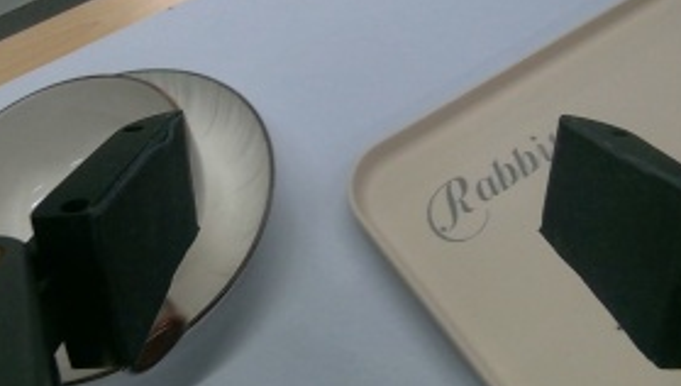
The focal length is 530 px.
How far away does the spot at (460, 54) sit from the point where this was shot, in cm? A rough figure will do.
The depth is 33cm.
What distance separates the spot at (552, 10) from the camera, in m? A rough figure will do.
Looks like 0.34m.
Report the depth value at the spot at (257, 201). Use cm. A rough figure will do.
25cm, roughly.
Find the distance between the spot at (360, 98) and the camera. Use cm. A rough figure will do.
32cm.
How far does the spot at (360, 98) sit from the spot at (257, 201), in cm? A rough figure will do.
Just about 10cm.
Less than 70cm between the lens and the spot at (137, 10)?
Yes.
